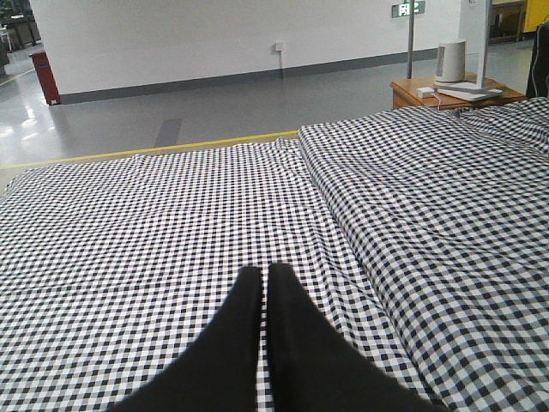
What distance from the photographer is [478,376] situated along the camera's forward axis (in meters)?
0.506

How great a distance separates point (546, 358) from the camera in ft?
1.665

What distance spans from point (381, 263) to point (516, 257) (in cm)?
20.6

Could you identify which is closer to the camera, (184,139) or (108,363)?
(108,363)

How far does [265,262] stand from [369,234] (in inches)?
8.56

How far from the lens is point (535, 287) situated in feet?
1.984

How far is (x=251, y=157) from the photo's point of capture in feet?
4.589

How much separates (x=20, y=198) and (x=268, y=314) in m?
1.433

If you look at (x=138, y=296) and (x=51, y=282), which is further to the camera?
(x=51, y=282)

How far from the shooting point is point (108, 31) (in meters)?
4.332

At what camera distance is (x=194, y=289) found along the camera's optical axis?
0.817 m

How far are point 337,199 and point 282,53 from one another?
12.576 ft

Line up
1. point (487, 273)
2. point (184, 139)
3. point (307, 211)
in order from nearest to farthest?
point (487, 273), point (307, 211), point (184, 139)

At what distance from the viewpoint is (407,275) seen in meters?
0.681

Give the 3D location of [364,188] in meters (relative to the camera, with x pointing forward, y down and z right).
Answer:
(0.970, 0.003, 0.230)

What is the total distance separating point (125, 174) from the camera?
1.396 metres

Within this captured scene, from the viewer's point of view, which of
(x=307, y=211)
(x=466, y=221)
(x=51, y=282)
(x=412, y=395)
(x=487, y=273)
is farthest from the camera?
(x=307, y=211)

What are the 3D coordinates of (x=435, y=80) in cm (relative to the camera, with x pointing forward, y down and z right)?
(193.4, -48.4, 77.4)

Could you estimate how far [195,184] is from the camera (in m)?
1.263

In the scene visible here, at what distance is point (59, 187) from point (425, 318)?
117.6cm

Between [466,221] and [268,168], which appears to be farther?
[268,168]

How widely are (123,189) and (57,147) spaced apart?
2.474m

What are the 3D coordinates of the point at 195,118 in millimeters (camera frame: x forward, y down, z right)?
(3620, -582, -587)
